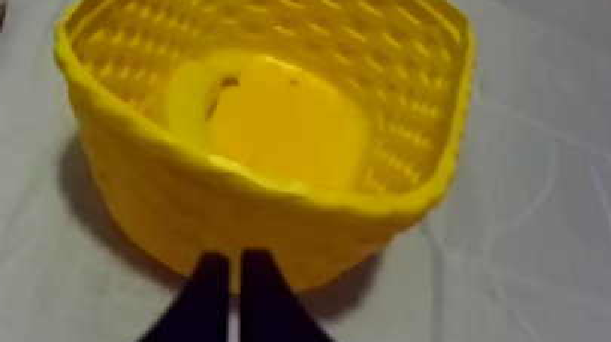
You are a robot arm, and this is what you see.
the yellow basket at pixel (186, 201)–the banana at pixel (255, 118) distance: 160 mm
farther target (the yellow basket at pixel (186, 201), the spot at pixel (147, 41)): the spot at pixel (147, 41)
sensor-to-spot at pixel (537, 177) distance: 437 mm
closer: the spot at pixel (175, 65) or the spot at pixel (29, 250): the spot at pixel (29, 250)
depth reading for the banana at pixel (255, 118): 372 mm
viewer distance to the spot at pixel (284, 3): 387 mm
